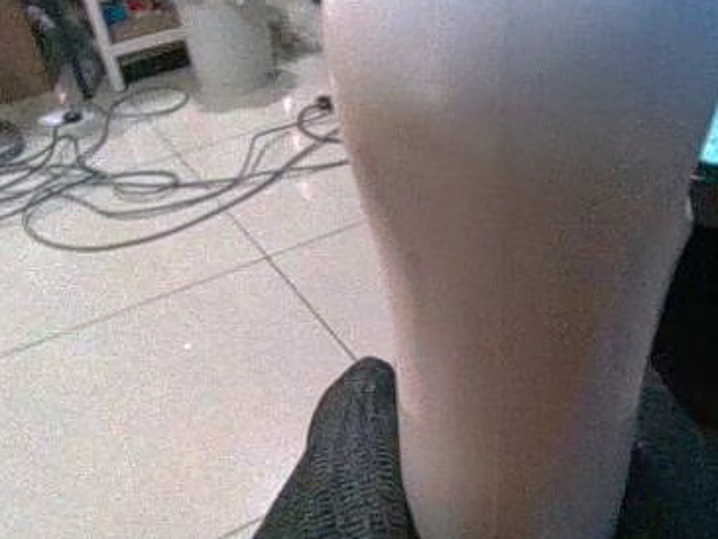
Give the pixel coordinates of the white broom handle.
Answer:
(520, 262)

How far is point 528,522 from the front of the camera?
2.35 inches

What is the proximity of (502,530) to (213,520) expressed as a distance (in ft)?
3.231

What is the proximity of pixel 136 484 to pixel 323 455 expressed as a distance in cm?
105.3

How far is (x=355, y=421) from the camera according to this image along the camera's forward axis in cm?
6.8

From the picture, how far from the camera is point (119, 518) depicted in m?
1.007

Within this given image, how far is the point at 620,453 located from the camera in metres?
0.060

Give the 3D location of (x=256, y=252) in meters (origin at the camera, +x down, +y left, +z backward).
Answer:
(-0.027, 0.181, -1.480)

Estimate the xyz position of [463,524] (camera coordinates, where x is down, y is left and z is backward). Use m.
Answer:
(0.020, -0.008, -0.061)

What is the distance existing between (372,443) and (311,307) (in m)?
1.260

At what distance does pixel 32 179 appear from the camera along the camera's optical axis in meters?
1.827

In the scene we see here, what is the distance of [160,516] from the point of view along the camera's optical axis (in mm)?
998

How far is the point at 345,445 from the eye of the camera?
0.218ft

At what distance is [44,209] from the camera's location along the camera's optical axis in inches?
67.23

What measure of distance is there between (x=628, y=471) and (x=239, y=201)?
1.615 m
